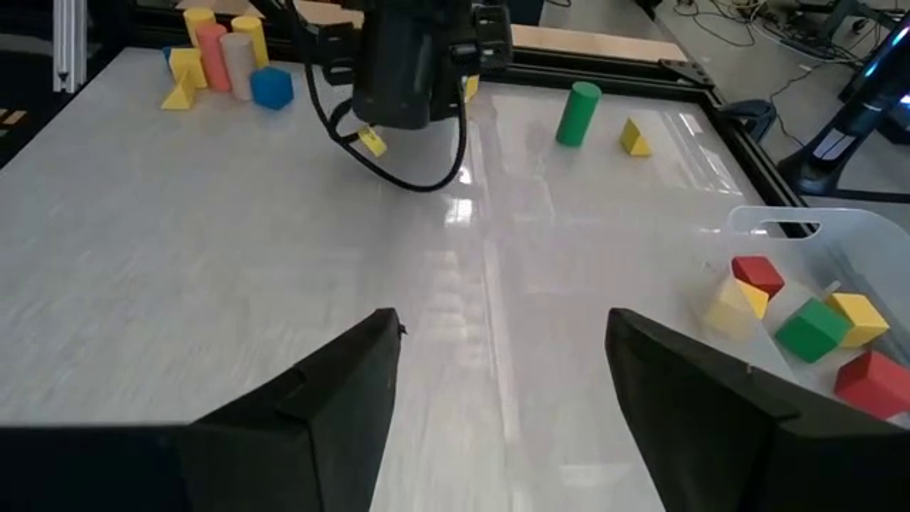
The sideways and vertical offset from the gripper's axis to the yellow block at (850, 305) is 11.6 in to the right and 4.1 in down.
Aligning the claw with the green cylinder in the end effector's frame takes 4.8 in to the right and 1.5 in up.
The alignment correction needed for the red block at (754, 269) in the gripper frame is 8.9 in to the right and 3.2 in down.
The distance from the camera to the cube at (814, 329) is 13.4 in.
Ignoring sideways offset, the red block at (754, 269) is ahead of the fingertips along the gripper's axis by 9.5 in.
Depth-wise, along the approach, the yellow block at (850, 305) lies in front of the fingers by 8.7 in.
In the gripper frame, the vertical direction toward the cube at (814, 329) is down.
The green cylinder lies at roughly 18.8 in from the camera.
